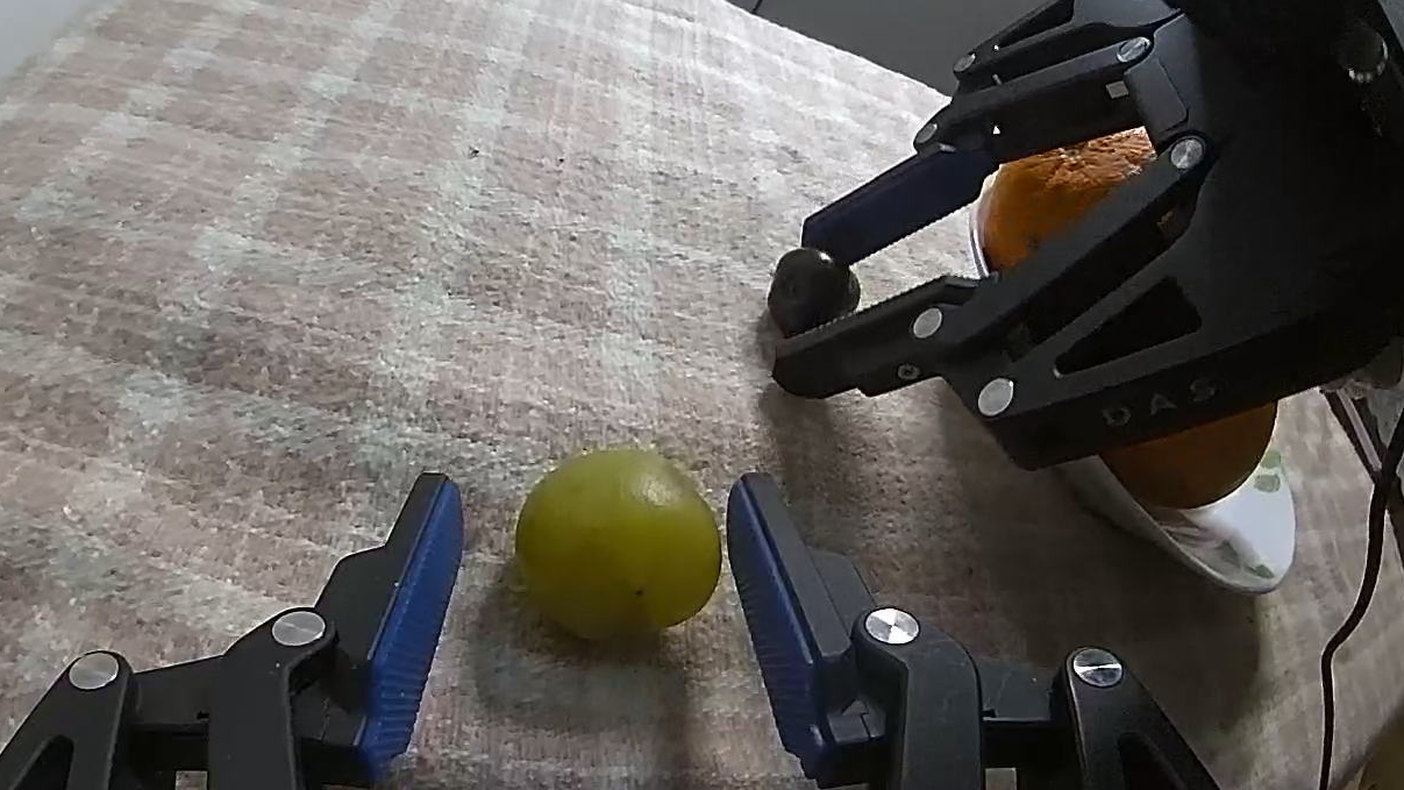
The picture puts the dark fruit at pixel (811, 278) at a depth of 18.0 centimeters.
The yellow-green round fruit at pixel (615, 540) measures 3.2 centimeters across.
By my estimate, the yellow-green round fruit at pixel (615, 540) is 10.3 centimeters from the camera.
